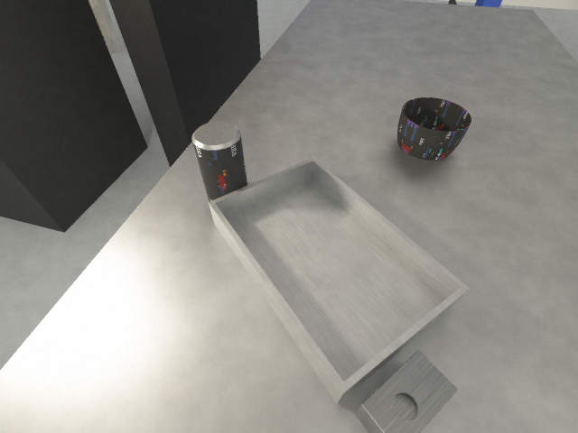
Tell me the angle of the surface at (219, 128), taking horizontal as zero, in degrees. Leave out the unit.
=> 0
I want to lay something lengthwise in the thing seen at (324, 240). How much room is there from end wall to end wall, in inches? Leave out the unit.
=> 10.9
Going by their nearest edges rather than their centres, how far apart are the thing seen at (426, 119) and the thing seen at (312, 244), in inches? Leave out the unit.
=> 7.3
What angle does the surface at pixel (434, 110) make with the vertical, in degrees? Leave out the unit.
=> 3
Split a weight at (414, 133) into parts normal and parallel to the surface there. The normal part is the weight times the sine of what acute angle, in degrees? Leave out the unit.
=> 2
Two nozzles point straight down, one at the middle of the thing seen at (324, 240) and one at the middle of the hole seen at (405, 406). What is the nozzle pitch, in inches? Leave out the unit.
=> 7.5
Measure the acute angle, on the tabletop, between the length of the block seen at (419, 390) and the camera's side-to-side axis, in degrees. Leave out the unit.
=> 36
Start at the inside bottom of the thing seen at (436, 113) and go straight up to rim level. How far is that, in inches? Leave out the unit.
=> 2.5
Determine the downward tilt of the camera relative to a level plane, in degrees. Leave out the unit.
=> 48
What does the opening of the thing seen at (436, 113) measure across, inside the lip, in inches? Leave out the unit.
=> 4.6
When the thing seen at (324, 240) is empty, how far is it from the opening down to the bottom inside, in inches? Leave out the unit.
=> 1.5
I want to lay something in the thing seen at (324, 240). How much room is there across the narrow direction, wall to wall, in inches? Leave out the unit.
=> 6.8
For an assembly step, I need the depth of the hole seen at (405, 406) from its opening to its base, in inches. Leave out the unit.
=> 0.3
